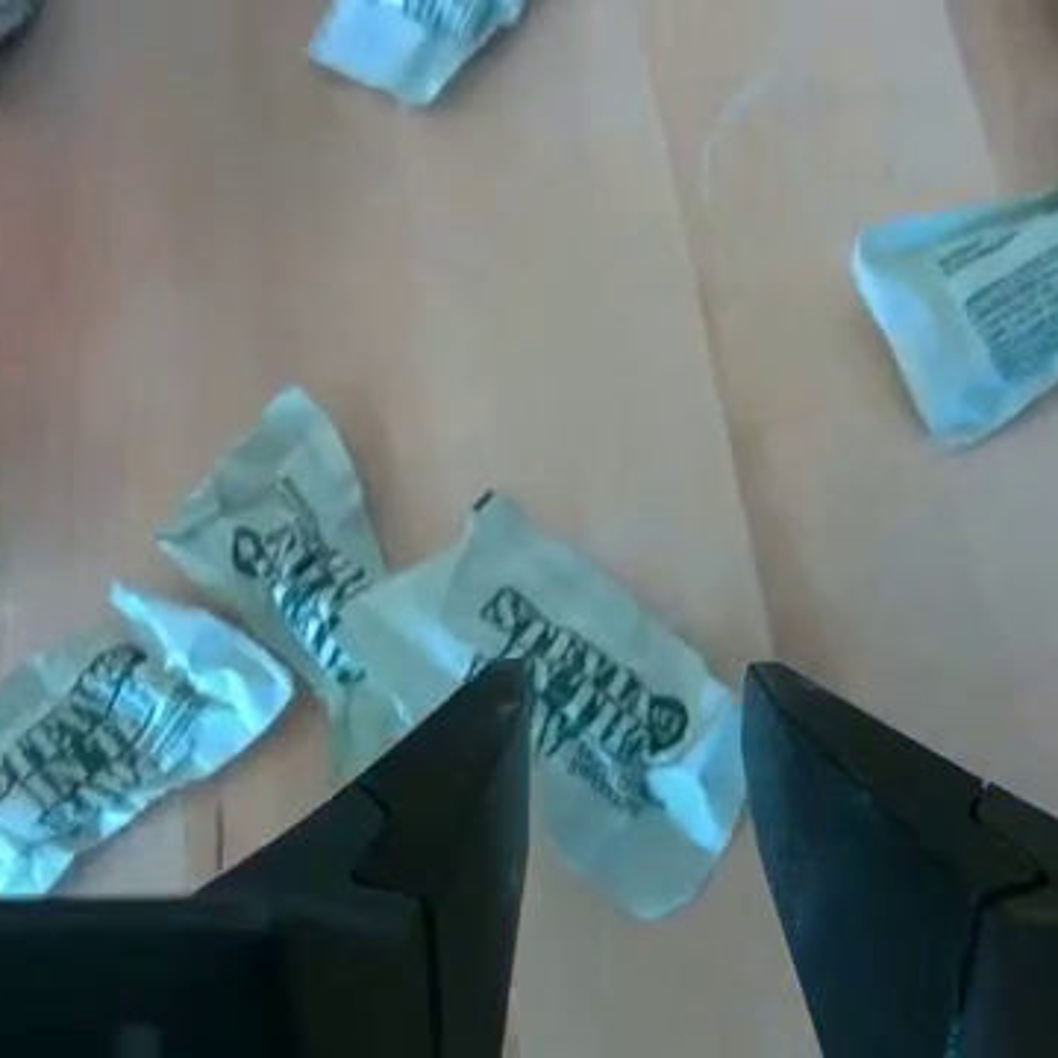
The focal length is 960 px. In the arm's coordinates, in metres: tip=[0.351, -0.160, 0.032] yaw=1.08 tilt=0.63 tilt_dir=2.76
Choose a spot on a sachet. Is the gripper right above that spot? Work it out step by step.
Sachet: pixel (639, 792)
Spot straight below the gripper: (640, 717)
Offset right in the picture ≈ 0.000 m
Offset up in the picture ≈ -0.010 m
Picture right, in the arm's axes = (cos(yaw), sin(yaw)) = (cos(1.08), sin(1.08)) = (0.471, 0.882)
Picture up, in the arm's axes = (-sin(yaw), cos(yaw)) = (-0.882, 0.471)
Move = offset right × picture right + offset up × picture up = 0.000 × (0.471, 0.882) + (-0.010) × (-0.882, 0.471) = (0.009, -0.005) m
Goal = tip + move = (0.351, -0.160) + (0.009, -0.005) = (0.360, -0.165) m
Distance to move = √(0.009² + (-0.005)²) = 0.010 m
Lined up (within 0.02 m)? 0.010 < 0.02, so yes
